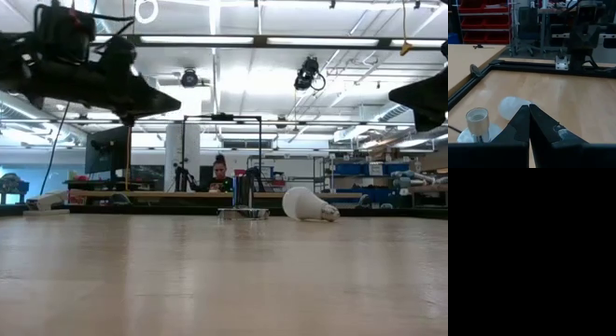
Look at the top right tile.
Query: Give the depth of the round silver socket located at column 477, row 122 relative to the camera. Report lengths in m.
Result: around 0.261 m
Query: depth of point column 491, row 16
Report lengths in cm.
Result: around 324.5 cm
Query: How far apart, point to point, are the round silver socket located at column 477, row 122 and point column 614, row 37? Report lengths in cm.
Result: around 40.3 cm
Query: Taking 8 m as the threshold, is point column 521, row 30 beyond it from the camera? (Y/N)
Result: N
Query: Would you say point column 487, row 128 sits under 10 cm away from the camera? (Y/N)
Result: N
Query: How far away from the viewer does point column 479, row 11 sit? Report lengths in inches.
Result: around 123.4 in
